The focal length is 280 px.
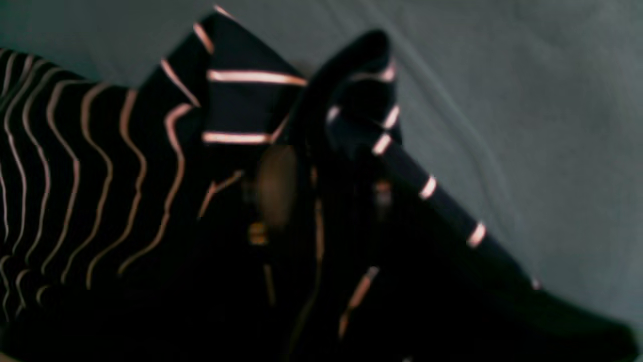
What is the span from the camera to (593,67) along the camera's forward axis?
0.353ft

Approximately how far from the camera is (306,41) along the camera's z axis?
137 millimetres

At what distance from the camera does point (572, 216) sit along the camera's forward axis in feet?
0.370

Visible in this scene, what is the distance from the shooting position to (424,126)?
12.5 cm

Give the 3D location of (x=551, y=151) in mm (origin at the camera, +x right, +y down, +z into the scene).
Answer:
(95, -13, 113)

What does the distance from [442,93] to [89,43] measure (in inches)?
8.47

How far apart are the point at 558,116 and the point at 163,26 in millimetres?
205

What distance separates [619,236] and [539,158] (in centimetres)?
4.4

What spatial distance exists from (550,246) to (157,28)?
0.230m

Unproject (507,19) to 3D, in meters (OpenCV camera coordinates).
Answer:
(0.078, -0.068, 0.114)

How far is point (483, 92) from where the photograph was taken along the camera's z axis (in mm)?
118

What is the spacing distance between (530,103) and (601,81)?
2.6cm

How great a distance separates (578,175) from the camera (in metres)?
0.111

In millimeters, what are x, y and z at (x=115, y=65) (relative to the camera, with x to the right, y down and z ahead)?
(-129, -73, 170)

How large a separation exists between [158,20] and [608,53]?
22.0cm

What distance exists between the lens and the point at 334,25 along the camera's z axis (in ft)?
0.436

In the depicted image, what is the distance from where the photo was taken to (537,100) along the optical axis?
0.371ft

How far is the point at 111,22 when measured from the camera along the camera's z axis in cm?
16.9
